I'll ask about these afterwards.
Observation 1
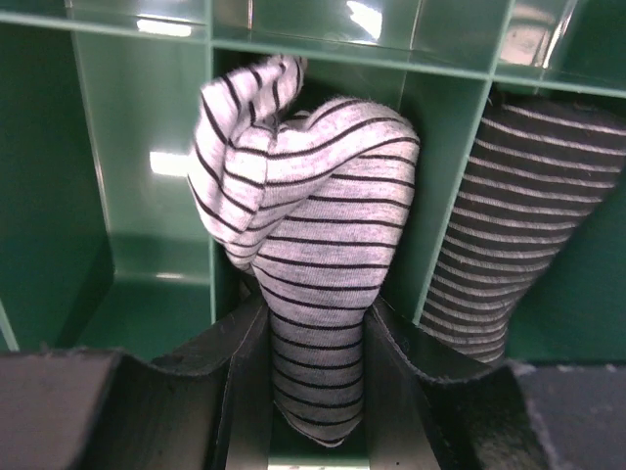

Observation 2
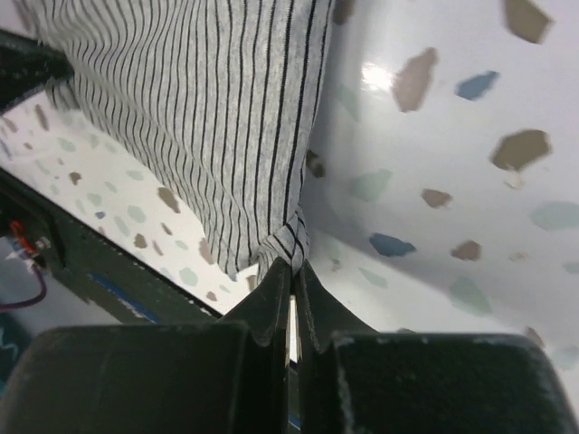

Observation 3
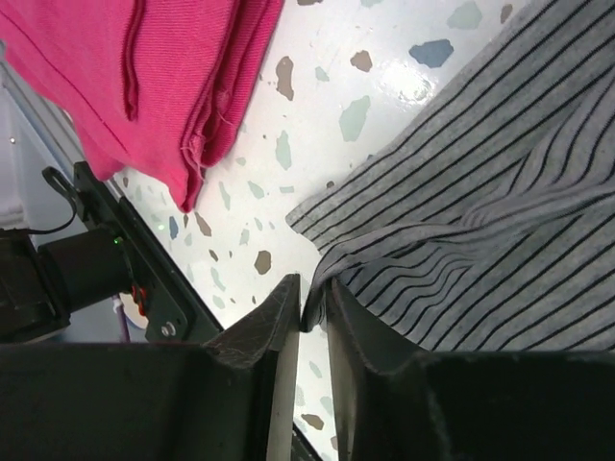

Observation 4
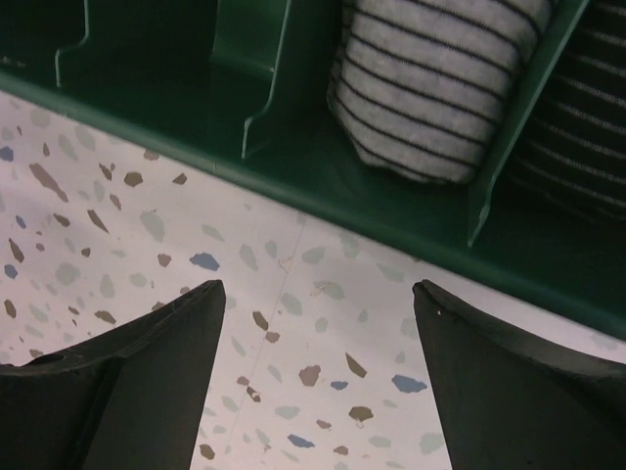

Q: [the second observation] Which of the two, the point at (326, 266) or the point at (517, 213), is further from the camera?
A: the point at (326, 266)
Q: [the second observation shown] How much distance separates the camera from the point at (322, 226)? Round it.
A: about 0.17 meters
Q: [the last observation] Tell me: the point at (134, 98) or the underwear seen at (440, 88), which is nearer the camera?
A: the underwear seen at (440, 88)
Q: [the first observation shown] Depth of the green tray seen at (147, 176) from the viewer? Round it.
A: about 0.16 meters
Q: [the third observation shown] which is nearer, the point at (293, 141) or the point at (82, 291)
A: the point at (293, 141)
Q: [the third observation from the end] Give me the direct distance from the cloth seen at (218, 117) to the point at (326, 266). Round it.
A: about 0.09 meters
